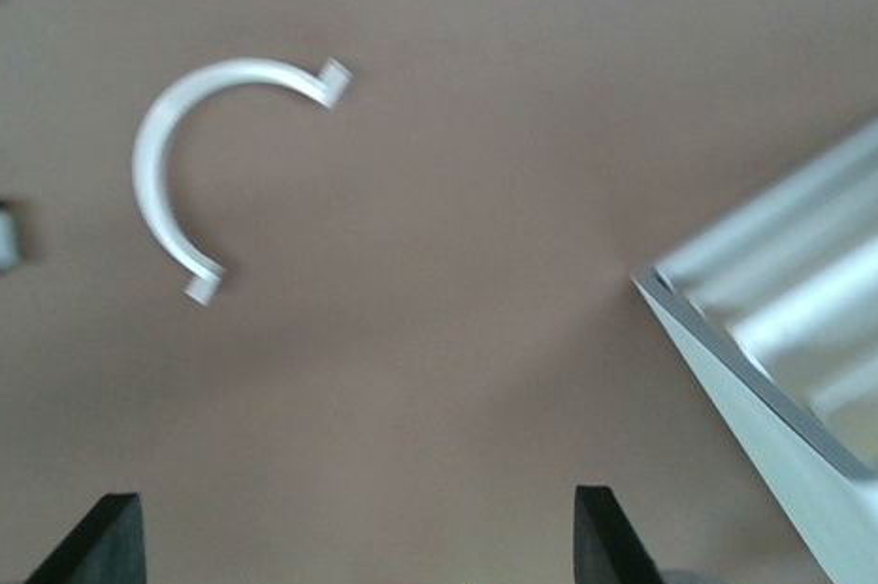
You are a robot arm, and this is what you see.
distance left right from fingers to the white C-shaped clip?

Should be 140 millimeters left.

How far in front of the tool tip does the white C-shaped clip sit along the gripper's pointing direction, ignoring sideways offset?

About 349 millimeters along the axis.

